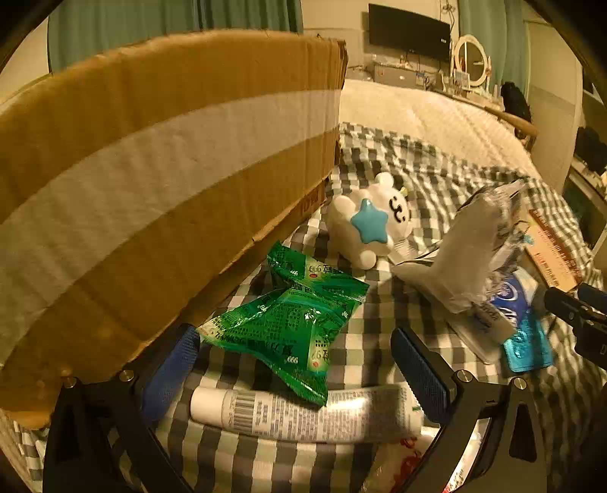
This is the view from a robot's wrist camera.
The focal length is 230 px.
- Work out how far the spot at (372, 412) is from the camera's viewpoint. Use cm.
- 8.8 cm
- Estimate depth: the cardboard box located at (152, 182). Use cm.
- 5.7 cm
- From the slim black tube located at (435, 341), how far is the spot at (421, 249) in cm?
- I can't find the slim black tube in this picture.
